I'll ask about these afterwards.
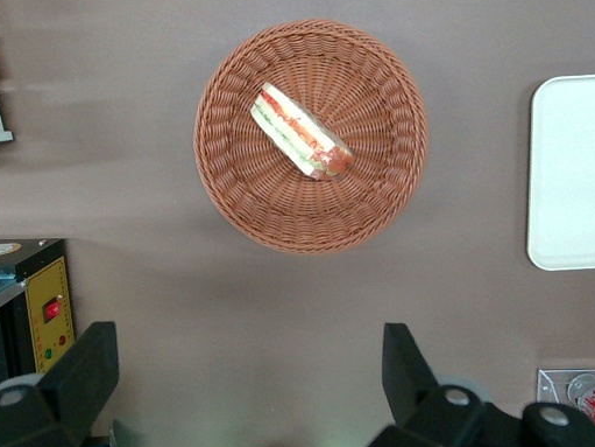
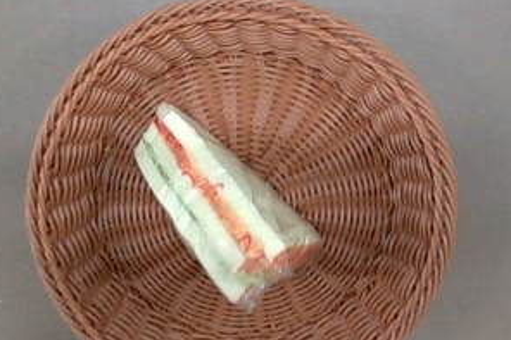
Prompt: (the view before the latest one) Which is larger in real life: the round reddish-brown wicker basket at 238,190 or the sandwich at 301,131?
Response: round reddish-brown wicker basket

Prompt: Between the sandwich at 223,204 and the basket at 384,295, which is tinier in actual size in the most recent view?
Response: sandwich

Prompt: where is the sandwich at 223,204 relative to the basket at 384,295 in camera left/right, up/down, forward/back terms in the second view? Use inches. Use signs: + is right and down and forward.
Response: -4.4, -2.7, -3.3

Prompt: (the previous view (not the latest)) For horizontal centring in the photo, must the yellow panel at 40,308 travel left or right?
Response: right

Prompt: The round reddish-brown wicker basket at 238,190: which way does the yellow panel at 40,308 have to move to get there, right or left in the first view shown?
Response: right

